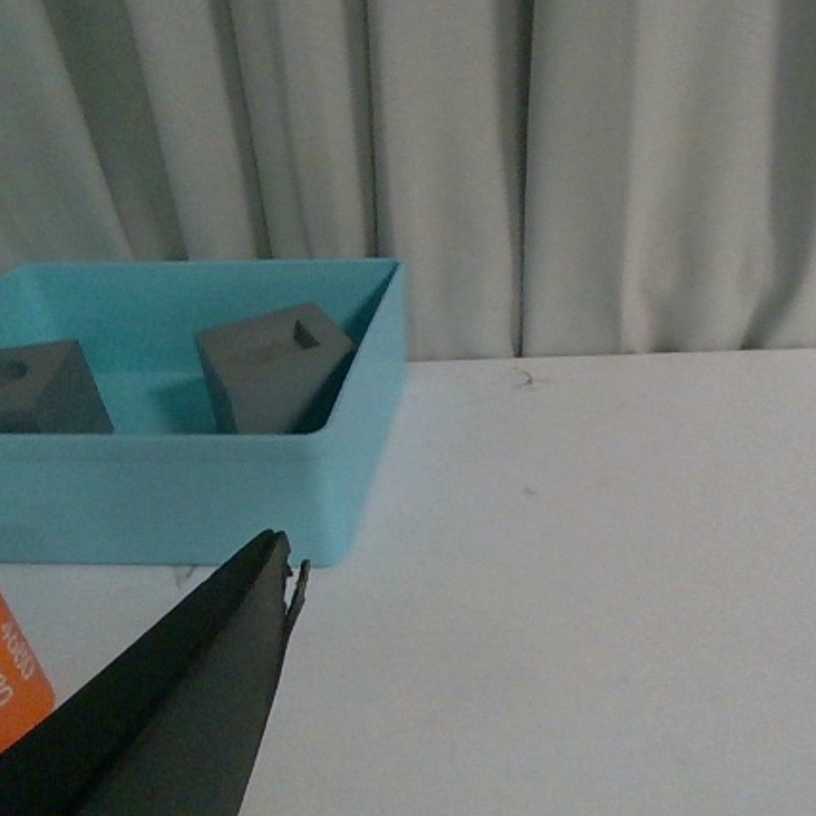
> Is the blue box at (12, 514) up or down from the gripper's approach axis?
down
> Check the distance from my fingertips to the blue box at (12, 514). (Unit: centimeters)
approximately 44.7 cm
